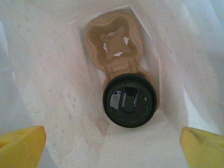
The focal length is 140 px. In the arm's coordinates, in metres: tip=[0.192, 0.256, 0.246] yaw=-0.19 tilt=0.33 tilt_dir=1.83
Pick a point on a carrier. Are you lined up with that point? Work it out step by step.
Carrier: at (115, 42)
Going straight down, the gripper lands at: (124, 93)
Gap right in the picture: about -0.025 m
Gap up in the picture: about 0.086 m
Picture right, in the arm's axes = (cos(yaw), sin(yaw)) = (cos(-0.19), sin(-0.19)) = (0.982, -0.189)
Picture up, in the arm's axes = (-sin(yaw), cos(yaw)) = (0.189, 0.982)
Move = gap right * picture right + gap up * picture up = -0.025 * (0.982, -0.189) + 0.086 * (0.189, 0.982) = (-0.008, 0.089) m
Goal = tip + move = (0.192, 0.256) + (-0.008, 0.089) = (0.184, 0.345) m
Distance to move = sqrt((-0.008)^2 + 0.089^2) = 0.089 m
Lined up (within 0.02 m)? 0.089 >= 0.02, so no
